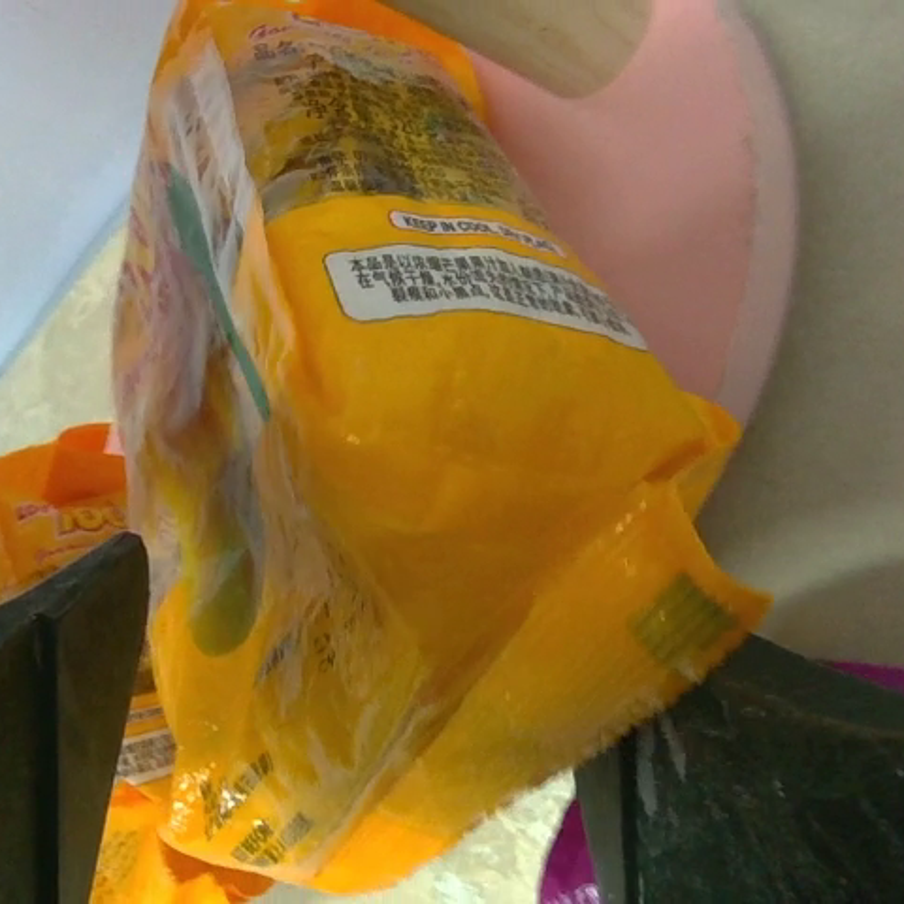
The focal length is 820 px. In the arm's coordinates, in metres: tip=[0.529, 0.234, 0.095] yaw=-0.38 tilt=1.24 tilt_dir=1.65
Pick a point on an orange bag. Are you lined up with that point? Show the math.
Orange bag: pixel (443, 434)
Going straight down, the gripper lands at: (343, 548)
Offset right in the picture ≈ 0.053 m
Offset up in the picture ≈ 0.012 m
Picture right, in the arm's axes = (cos(yaw), sin(yaw)) = (cos(-0.38), sin(-0.38)) = (0.929, -0.371)
Picture up, in the arm's axes = (-sin(yaw), cos(yaw)) = (0.371, 0.929)
Move = offset right · picture right + offset up · picture up = 0.053 · (0.929, -0.371) + 0.012 · (0.371, 0.929) = (0.054, -0.009) m
Target = tip + move = (0.529, 0.234) + (0.054, -0.009) = (0.583, 0.225) m
Distance to move = √(0.054² + (-0.009)²) = 0.055 m
Lined up (within 0.02 m)? 0.055 ≥ 0.02, so no
